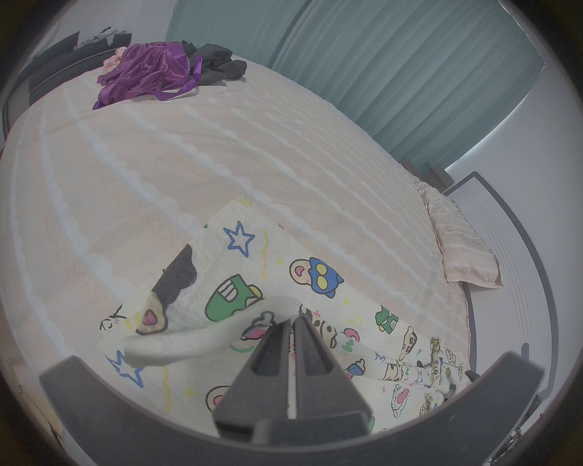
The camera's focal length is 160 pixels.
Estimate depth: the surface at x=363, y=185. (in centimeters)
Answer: 34.1 centimeters
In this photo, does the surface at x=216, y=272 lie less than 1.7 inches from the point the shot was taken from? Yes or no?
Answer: no
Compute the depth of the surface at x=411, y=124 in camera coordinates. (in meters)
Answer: 0.920 meters
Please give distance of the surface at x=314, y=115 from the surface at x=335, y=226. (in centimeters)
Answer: 48.4 centimeters
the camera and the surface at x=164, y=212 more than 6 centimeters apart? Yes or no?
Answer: yes
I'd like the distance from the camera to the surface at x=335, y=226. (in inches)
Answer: 8.4 inches
